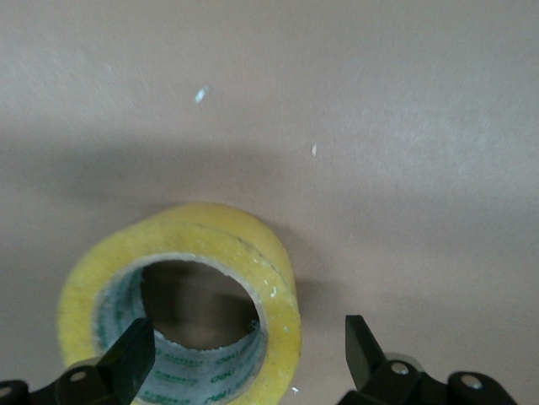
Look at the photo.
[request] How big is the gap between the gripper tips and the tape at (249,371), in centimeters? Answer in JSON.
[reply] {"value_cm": 2}
